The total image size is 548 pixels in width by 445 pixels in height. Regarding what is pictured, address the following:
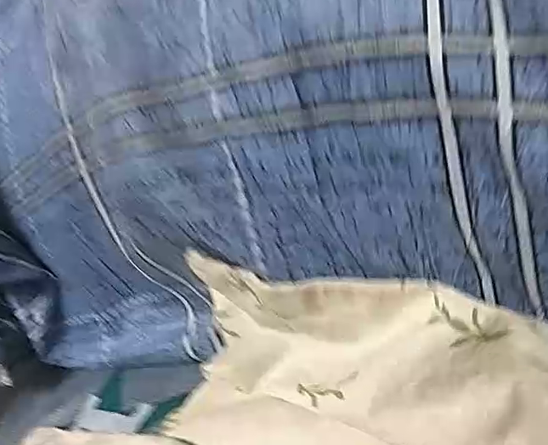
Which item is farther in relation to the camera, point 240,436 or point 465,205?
point 240,436

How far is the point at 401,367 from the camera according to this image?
0.453ft

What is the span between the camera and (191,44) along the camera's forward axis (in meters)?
0.15

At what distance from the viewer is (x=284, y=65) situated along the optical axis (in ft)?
0.45

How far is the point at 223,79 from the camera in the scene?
0.15m

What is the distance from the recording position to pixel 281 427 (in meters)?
0.15

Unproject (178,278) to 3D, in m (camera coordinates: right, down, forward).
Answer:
(-0.039, 0.021, 0.209)

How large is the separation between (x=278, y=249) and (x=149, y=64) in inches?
2.96

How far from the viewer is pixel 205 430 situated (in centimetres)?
16.8

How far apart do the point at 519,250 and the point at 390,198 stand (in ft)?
0.12

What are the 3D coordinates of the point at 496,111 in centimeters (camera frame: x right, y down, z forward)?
(4.8, -2.7, 10.8)

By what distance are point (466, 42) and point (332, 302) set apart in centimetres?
8.5

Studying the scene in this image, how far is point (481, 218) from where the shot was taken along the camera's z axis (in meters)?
0.12

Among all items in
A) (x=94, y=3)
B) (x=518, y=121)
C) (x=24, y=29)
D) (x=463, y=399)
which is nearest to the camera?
(x=518, y=121)

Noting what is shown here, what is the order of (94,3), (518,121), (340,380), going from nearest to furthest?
(518,121)
(340,380)
(94,3)

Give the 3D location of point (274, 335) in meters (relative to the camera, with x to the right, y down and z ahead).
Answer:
(0.000, 0.038, 0.173)

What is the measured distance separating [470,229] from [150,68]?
0.11 metres

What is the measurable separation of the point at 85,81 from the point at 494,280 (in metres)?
0.16

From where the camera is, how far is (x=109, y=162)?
18.8cm

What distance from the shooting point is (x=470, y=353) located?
0.13 meters

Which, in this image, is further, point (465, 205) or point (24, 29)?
point (24, 29)

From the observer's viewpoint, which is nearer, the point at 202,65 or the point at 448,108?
the point at 448,108

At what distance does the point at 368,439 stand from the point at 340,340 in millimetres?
32
